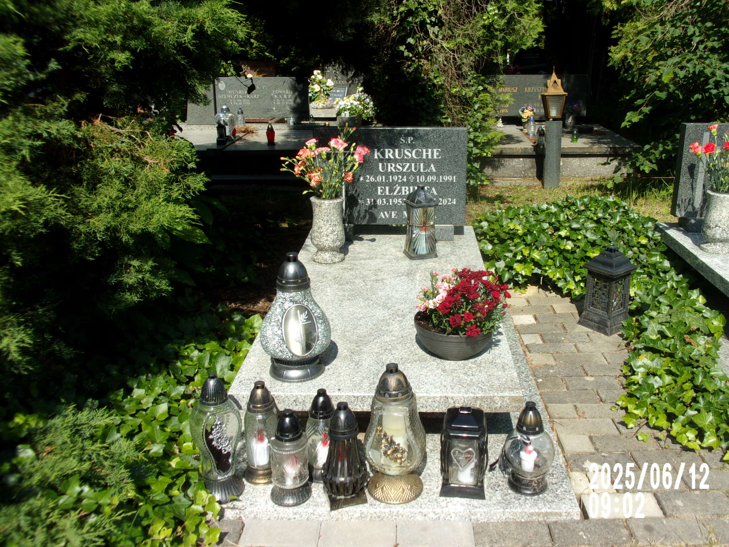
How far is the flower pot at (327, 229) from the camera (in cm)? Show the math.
Edges: (327, 199), (327, 263)
Real size ≈ 27.1 cm
Apparent size = 263 - 199 = 64 px
Focal length ≈ 670 px
Distance from the camera = focal length × real size / apparent size = 670 × 27.1 / 64 = 283.7 cm
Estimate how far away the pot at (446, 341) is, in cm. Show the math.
Edges: (414, 320), (489, 343)
Real size ≈ 27.7 cm
Apparent size = √((489 - 414)² + (343 - 320)²) = 78 px
Distance from the camera = focal length × real size / apparent size = 670 × 27.7 / 78 = 237.9 cm
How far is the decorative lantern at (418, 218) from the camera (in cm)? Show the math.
Edges: (421, 186), (420, 258)
Real size ≈ 30.9 cm
Apparent size = √((421 - 420)² + (258 - 186)²) = 72 px
Distance from the camera = focal length × real size / apparent size = 670 × 30.9 / 72 = 287.5 cm
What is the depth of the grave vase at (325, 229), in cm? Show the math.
Edges: (327, 199), (327, 263)
Real size ≈ 27.1 cm
Apparent size = 263 - 199 = 64 px
Distance from the camera = focal length × real size / apparent size = 670 × 27.1 / 64 = 283.7 cm
